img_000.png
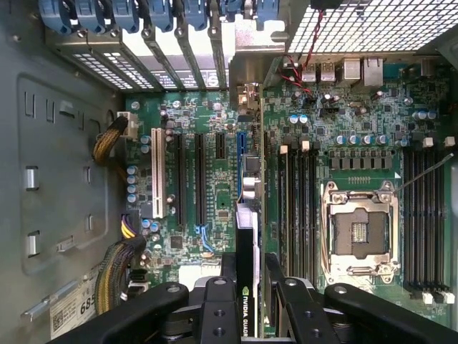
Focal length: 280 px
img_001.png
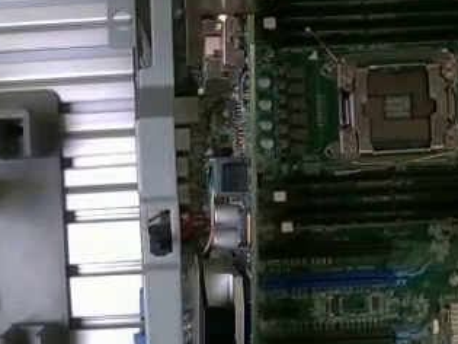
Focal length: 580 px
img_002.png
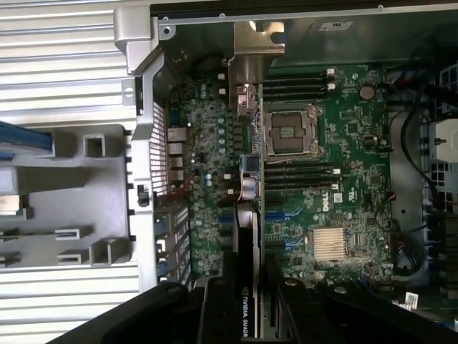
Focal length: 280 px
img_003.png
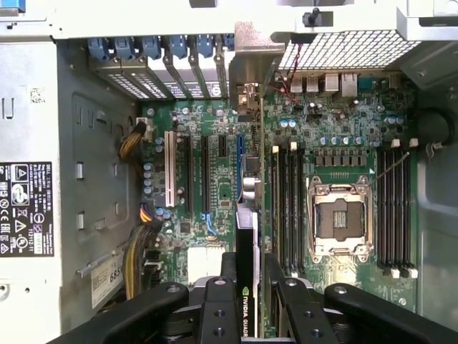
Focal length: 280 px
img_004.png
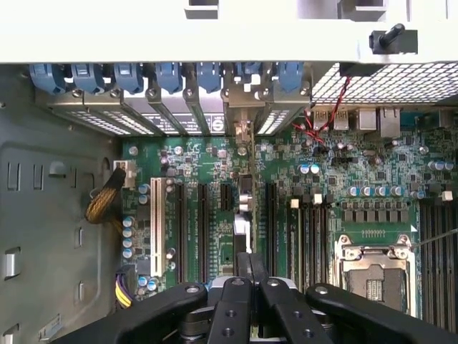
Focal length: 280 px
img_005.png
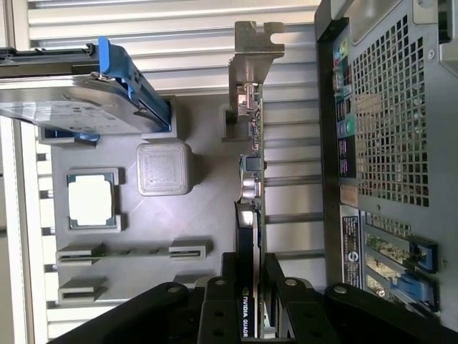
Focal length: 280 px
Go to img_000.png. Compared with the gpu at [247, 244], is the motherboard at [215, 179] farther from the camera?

Yes.

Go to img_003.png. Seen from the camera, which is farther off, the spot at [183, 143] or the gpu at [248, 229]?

The spot at [183, 143].

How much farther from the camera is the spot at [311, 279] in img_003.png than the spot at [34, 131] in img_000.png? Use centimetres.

16.6 cm.

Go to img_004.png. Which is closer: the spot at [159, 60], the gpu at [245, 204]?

The spot at [159, 60].

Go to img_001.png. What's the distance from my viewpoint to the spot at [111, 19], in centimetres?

26.4 cm.

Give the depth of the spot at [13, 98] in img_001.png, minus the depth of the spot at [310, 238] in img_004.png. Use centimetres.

15.1 cm.

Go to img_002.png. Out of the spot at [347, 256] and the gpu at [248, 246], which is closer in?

The gpu at [248, 246].

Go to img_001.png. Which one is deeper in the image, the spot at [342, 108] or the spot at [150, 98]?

The spot at [342, 108].

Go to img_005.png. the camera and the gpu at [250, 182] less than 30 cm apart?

Yes.

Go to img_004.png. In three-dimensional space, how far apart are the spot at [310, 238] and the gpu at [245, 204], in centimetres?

9.3 cm.

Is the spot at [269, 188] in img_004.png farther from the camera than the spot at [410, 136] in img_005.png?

Yes.

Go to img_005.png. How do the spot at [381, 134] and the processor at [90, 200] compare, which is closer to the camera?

The spot at [381, 134].

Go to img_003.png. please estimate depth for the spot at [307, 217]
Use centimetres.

32.9 cm.

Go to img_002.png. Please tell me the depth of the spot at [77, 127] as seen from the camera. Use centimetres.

41.7 cm.

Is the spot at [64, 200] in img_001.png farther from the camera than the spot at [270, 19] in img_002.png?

Yes.

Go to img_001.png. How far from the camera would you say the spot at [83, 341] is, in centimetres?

41.1 cm.

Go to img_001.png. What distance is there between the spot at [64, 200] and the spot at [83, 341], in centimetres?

10.5 cm.

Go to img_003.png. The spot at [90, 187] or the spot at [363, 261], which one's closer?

The spot at [90, 187].

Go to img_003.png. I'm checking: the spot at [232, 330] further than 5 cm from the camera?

Yes.

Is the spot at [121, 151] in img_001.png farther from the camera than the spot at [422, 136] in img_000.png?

Yes.

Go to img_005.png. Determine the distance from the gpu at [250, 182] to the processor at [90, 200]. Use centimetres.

19.3 cm.

